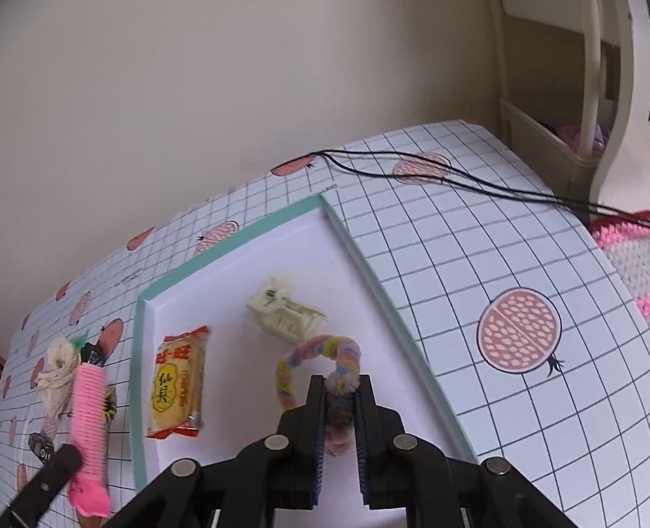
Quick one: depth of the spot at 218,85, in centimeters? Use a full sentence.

Measured from the camera, the spot at 218,85 is 35.2 cm away.

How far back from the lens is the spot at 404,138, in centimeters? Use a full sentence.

Looking through the camera, the spot at 404,138 is about 38.2 cm away.

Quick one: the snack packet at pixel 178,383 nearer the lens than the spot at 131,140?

yes

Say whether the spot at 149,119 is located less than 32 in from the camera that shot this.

yes

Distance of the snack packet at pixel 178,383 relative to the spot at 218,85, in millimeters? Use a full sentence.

Going straight from the spot at 218,85 to the snack packet at pixel 178,383 covers 375 mm.

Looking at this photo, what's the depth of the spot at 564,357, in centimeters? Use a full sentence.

The spot at 564,357 appears at a camera distance of 15.1 cm.

